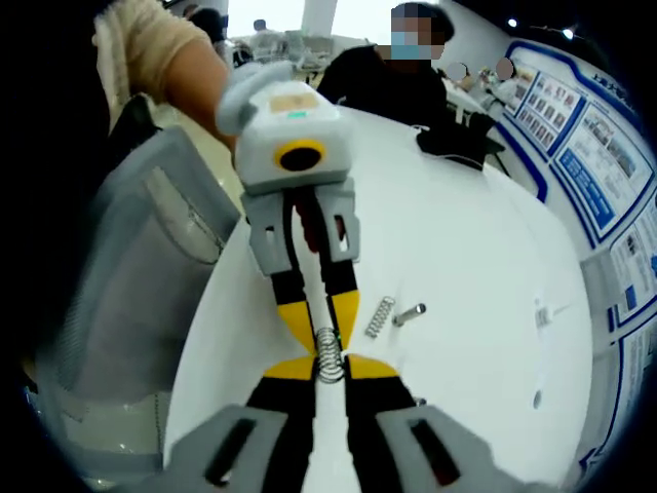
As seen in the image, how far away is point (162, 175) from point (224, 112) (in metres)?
0.189

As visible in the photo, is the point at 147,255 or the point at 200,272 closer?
the point at 147,255

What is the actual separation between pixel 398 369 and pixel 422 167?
0.406 meters

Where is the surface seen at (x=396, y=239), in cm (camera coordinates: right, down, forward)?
(9.6, -2.1, 31.0)

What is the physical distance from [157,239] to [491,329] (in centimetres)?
49.3

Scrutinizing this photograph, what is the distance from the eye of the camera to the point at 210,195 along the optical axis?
23.9 cm

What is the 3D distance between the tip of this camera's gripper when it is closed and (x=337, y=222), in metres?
0.091

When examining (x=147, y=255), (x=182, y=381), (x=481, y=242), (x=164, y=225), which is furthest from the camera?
(x=481, y=242)

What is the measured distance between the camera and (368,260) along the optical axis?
11.19 inches

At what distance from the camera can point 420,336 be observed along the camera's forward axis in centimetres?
24.2

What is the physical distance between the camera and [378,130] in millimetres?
482

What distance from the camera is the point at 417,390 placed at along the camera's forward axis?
0.206 m

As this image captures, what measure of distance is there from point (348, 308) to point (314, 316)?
0.097 m

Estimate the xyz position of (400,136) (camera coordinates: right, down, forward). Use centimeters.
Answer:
(18.2, -31.1, 49.0)

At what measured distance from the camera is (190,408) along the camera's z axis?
0.508ft

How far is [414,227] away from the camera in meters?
0.329

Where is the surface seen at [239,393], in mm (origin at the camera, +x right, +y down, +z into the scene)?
(-98, 149, 179)

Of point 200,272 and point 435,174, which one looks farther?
point 435,174

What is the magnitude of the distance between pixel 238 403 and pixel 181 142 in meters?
0.294

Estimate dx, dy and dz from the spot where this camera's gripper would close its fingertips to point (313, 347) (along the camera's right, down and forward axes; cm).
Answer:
(-1.7, 0.6, 2.0)

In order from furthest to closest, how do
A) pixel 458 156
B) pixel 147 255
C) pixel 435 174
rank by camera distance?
1. pixel 458 156
2. pixel 435 174
3. pixel 147 255

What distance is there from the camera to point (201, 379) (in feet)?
0.580

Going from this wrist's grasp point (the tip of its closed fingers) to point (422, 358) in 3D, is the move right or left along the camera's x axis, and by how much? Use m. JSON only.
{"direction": "right", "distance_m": 0.107}

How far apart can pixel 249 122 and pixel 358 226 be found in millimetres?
102

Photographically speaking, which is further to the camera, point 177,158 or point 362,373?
point 177,158

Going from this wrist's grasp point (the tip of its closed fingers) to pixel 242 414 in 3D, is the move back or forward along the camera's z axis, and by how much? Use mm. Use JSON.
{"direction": "back", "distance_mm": 77}

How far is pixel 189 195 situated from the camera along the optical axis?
8.70 inches
